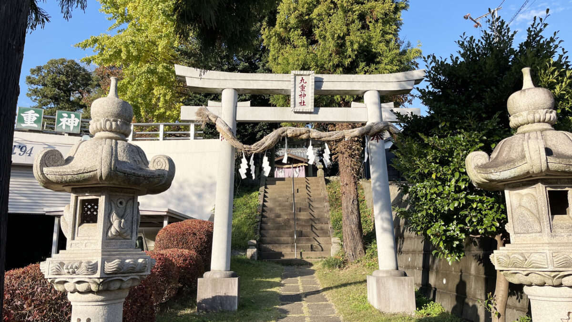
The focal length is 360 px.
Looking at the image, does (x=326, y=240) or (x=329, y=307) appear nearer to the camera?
(x=329, y=307)

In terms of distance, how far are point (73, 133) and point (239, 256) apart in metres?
8.27

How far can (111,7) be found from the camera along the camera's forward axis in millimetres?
17109

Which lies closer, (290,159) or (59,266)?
(59,266)

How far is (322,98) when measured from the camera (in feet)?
37.1

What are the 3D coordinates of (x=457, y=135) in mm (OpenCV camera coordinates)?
(2047, -301, 4289)

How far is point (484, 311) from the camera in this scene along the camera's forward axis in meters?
5.25

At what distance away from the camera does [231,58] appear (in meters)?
5.32

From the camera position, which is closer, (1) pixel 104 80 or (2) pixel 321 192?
(2) pixel 321 192

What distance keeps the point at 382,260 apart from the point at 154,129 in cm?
1689

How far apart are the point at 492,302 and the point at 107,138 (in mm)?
4865

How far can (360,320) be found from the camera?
6.05m

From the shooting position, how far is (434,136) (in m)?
4.56

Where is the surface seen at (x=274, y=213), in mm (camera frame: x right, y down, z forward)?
(-503, 2281, 15523)

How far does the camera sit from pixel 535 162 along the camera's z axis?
2795 millimetres

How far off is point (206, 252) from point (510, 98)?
813cm

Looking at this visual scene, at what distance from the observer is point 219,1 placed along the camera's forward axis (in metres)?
4.62

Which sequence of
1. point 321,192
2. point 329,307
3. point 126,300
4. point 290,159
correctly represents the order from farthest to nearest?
point 290,159
point 321,192
point 329,307
point 126,300

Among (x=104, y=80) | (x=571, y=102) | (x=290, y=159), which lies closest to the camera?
(x=571, y=102)

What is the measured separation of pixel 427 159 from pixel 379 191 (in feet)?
9.13

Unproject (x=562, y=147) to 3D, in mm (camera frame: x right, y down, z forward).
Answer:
(2238, -108, 2918)

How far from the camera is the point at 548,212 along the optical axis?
2961mm

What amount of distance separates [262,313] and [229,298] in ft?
2.18
